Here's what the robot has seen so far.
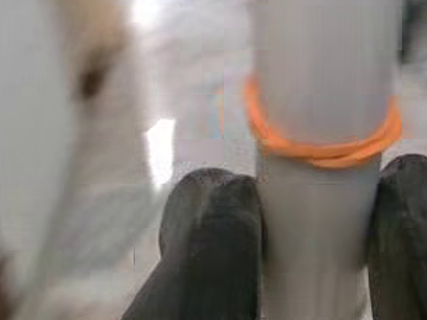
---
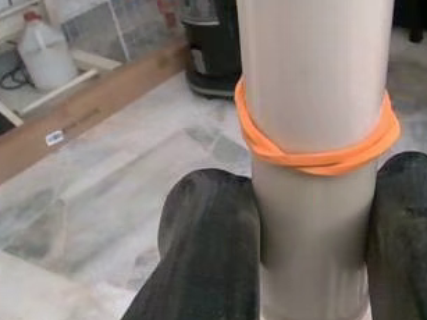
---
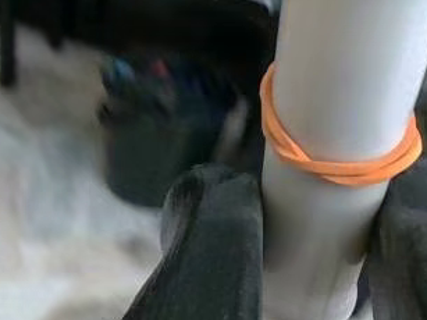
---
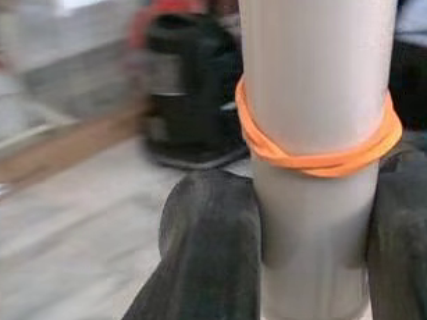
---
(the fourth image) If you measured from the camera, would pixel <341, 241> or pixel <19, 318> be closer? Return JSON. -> {"answer": "pixel <341, 241>"}
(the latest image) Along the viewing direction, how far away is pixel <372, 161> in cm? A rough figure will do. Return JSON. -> {"answer_cm": 8}
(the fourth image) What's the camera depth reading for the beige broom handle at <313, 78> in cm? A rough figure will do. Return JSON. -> {"answer_cm": 7}
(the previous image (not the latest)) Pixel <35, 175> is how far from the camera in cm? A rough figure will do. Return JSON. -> {"answer_cm": 123}
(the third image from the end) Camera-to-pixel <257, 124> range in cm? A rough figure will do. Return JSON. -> {"answer_cm": 8}
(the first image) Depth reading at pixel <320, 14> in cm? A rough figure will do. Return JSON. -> {"answer_cm": 7}
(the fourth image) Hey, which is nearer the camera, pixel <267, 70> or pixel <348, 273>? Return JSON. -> {"answer": "pixel <267, 70>"}
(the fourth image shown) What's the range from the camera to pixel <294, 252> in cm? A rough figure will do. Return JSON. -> {"answer_cm": 9}
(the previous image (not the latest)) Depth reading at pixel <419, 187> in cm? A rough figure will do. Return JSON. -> {"answer_cm": 8}
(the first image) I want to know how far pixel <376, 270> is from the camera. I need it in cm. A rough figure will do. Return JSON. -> {"answer_cm": 9}
